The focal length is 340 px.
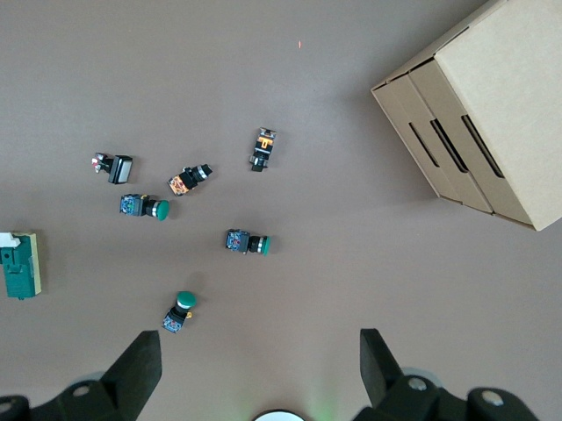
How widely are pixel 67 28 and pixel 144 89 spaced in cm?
15.7

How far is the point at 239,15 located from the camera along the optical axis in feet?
1.866

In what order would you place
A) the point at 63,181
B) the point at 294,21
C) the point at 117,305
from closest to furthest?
the point at 294,21 < the point at 63,181 < the point at 117,305

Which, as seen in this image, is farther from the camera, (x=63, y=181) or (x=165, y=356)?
(x=165, y=356)

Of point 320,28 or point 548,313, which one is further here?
point 548,313

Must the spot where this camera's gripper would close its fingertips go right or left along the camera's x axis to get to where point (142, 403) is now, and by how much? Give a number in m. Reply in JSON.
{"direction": "left", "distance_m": 0.043}

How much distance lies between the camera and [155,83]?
0.588 metres

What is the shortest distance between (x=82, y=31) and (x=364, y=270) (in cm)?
66.1

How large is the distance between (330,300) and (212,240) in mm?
262

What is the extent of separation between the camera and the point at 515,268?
0.674m

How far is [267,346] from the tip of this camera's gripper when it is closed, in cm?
57.6

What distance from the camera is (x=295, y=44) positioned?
0.580 m

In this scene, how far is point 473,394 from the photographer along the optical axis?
98 millimetres

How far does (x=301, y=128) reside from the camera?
609mm

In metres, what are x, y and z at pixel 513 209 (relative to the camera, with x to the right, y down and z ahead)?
(0.284, -0.003, 0.415)

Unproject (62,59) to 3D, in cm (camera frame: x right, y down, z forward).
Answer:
(-37.8, -26.2, 57.7)

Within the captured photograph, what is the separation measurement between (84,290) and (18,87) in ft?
1.269

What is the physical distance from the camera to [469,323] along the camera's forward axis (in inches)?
27.42

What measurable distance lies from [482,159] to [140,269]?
602 millimetres

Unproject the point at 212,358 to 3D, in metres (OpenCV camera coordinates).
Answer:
(-0.147, 0.304, 0.701)

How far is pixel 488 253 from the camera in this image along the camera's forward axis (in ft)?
2.184

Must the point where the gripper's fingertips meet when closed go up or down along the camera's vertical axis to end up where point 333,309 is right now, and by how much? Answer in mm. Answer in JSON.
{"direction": "down", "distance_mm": 136}

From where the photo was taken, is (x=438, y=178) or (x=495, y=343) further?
(x=495, y=343)

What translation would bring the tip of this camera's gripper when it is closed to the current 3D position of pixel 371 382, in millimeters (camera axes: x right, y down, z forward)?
(45, 7, -32)

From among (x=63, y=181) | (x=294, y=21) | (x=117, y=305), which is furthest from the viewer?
(x=117, y=305)

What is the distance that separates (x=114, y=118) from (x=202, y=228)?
0.249 metres

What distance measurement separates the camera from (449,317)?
27.27 inches
